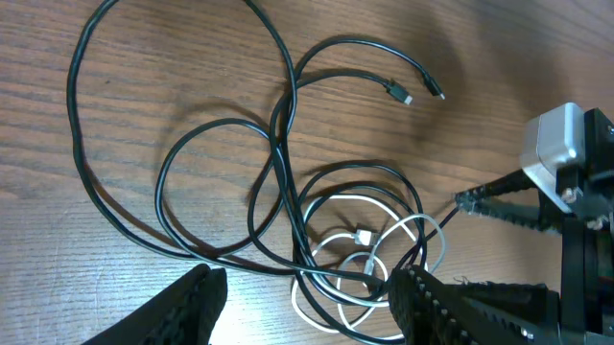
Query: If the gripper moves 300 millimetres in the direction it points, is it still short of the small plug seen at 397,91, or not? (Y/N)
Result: N
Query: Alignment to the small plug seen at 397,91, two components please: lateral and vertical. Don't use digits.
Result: right by eighty-four millimetres; up by twelve millimetres
